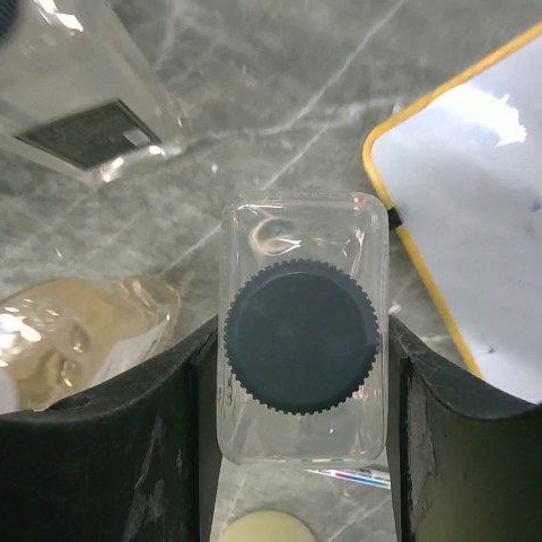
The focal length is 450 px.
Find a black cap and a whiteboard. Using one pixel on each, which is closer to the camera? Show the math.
Black cap: at (302, 326), depth ≈ 10.2 cm
Whiteboard: at (530, 181), depth ≈ 26.3 cm
Comparison: 10.2 < 26.3
Closer: black cap
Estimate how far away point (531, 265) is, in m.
0.276
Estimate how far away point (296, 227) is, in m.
0.115
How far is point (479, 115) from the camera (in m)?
0.264
